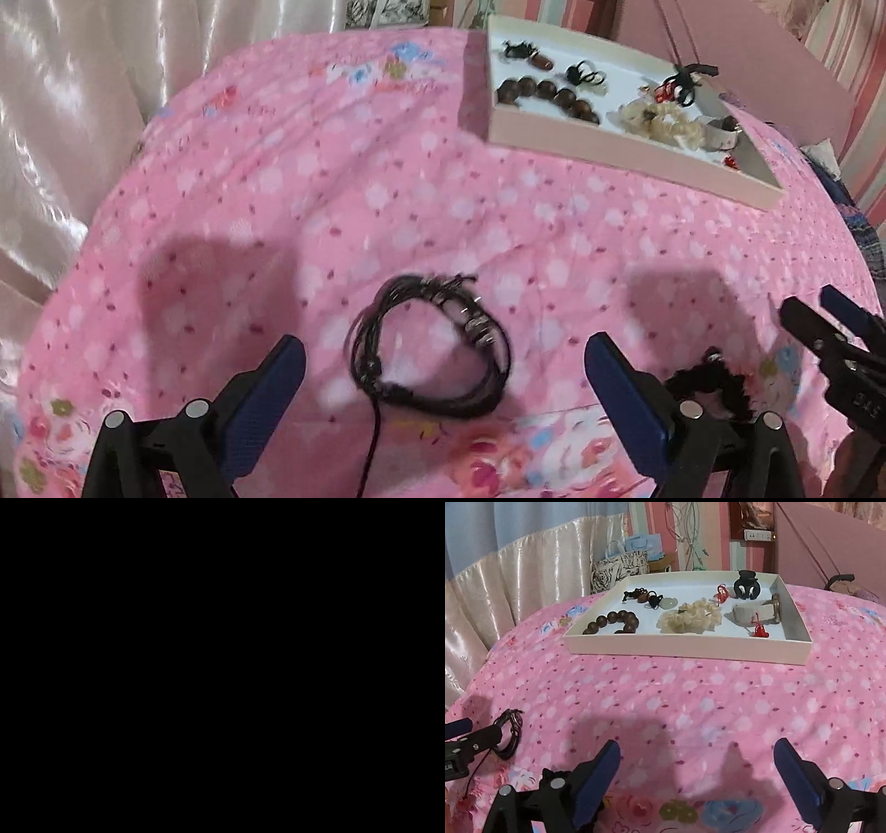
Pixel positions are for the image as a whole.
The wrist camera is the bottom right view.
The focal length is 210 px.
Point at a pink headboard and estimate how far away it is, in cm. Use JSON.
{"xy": [848, 560], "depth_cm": 78.5}
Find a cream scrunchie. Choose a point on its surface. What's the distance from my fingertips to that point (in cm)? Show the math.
Where the fingertips would meet: at (697, 738), depth ≈ 12.9 cm
Cream scrunchie: at (691, 617), depth ≈ 27.1 cm
Forward = object depth - fingertip depth = 27.1 - 12.9 = 14.2 cm
Right of the fingertips ≈ -0.6 cm
Down from the fingertips ≈ -12.1 cm
Straight-line distance = √(forward² + right² + down²) = √(14.2² + (-0.6)² + (-12.1)²) = 18.7 cm
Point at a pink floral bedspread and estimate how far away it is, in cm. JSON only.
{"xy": [711, 703], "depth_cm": 20.0}
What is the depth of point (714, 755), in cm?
16.0
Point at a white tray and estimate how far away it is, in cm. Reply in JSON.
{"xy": [688, 650], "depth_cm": 24.4}
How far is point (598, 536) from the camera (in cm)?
69.1
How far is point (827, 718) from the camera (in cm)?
17.2
